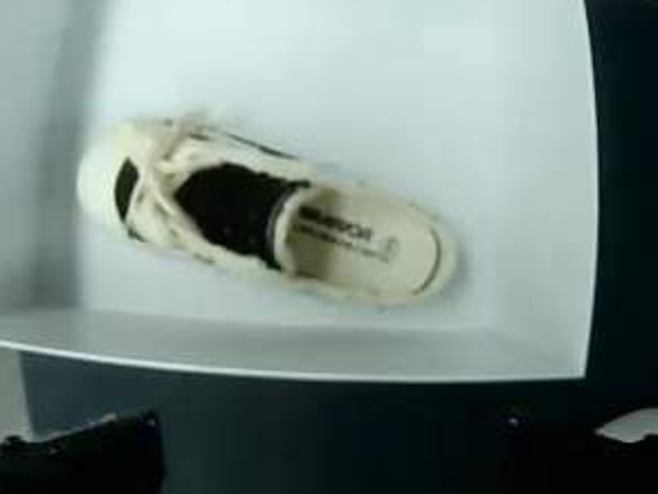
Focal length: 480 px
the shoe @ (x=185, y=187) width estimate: 2.8 in
